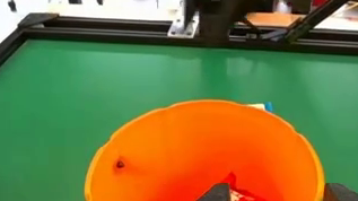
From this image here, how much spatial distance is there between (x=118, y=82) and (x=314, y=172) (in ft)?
1.389

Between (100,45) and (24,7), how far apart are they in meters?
2.521

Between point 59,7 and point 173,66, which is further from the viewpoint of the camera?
point 59,7

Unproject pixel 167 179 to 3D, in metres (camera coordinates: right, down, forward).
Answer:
(-0.010, 0.077, 0.359)

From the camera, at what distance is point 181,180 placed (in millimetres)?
367

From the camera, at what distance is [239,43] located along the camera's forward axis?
0.693m

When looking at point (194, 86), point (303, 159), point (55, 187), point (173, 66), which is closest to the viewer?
point (303, 159)

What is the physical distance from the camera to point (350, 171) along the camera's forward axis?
43.5 cm

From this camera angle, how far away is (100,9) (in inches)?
32.96

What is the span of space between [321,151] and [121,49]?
0.419 m

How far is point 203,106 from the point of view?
34.1cm

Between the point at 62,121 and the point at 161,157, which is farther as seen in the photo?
the point at 62,121

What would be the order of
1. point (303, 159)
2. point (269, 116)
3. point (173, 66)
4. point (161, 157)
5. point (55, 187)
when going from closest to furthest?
point (303, 159), point (269, 116), point (161, 157), point (55, 187), point (173, 66)

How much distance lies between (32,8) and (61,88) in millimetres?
2458

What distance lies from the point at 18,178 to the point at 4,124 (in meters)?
0.116

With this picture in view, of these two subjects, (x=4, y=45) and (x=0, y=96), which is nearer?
(x=0, y=96)

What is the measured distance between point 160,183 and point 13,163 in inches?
9.08

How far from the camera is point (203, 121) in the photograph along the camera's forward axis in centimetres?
34.7

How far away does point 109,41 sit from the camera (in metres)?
0.737

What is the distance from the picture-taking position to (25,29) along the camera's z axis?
0.760 meters

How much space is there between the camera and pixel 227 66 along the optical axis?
2.129ft

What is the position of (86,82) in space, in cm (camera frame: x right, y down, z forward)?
(-14.9, -2.9, 63.3)

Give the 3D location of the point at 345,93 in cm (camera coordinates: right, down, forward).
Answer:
(27.0, -1.3, 56.8)
